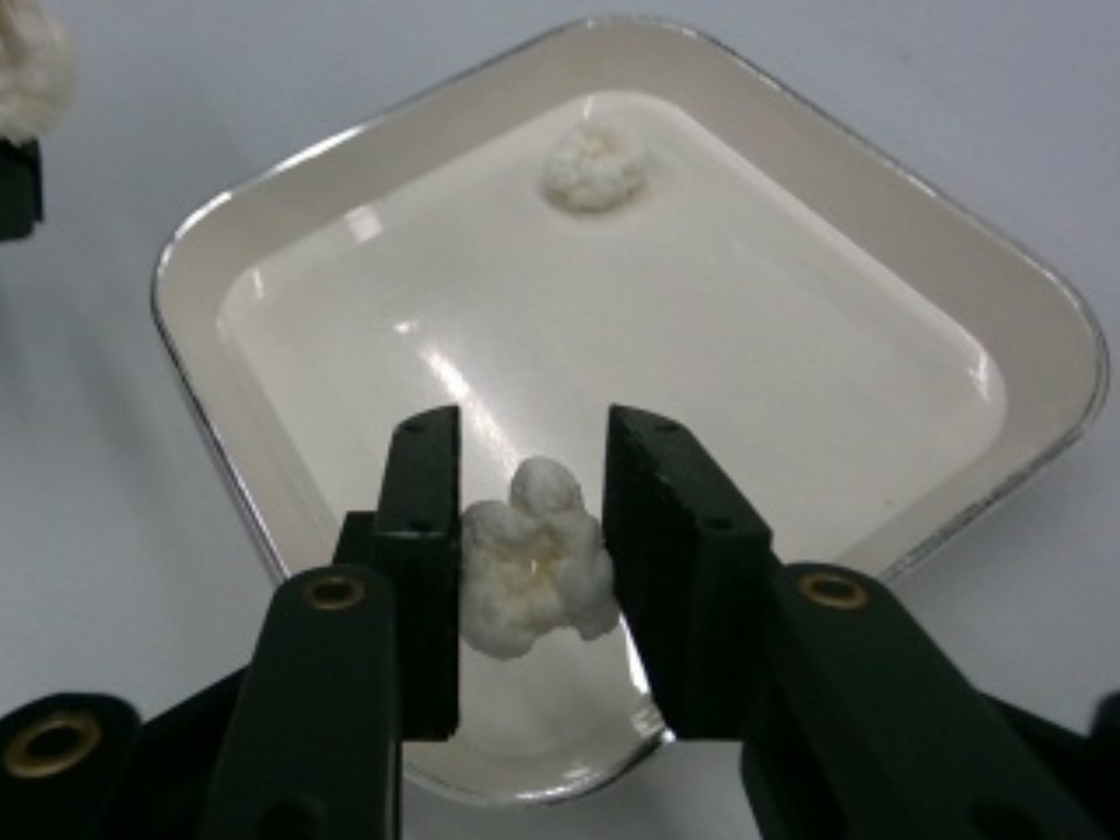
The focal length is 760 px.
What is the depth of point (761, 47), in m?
0.214
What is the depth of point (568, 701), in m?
0.127
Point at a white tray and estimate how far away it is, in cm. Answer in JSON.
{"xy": [785, 306], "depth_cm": 16.5}
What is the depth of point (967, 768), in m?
0.047
